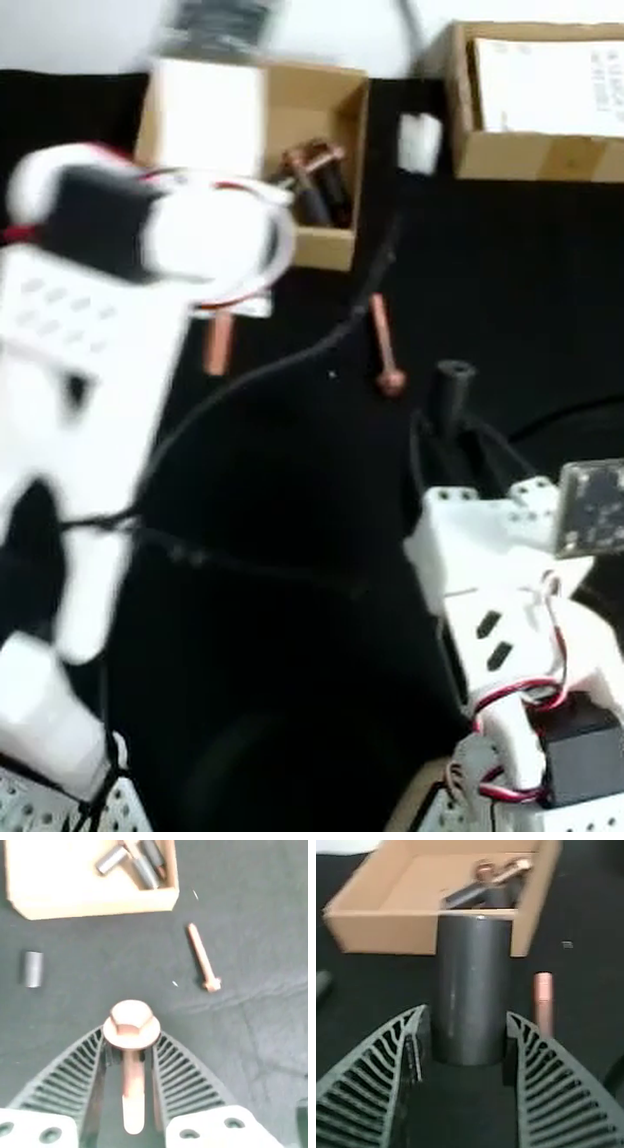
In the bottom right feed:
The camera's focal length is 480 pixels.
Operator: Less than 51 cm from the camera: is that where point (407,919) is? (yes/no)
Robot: yes
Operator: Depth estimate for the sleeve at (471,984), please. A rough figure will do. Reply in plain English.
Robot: The depth is 12 cm.
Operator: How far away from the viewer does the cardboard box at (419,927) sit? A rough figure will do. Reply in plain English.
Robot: I'd estimate 36 cm.
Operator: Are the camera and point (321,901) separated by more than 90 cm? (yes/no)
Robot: no
